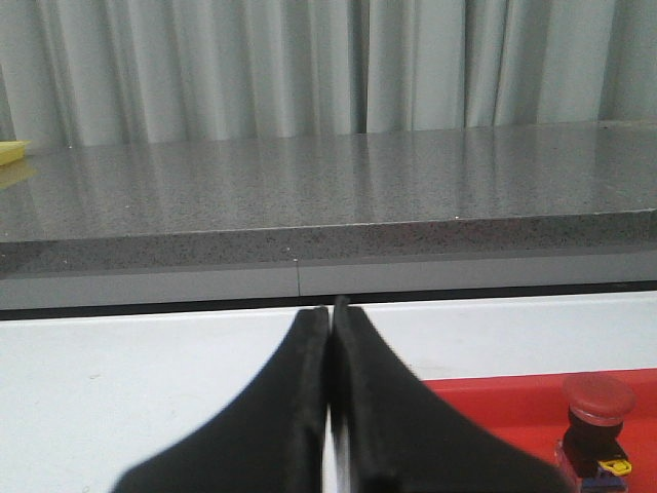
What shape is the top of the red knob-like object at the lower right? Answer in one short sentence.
Its top is round, like a flattened dome.

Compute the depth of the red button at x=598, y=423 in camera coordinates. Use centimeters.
28.6 cm

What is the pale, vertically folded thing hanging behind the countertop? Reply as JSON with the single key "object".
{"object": "curtain"}

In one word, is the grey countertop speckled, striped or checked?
Speckled

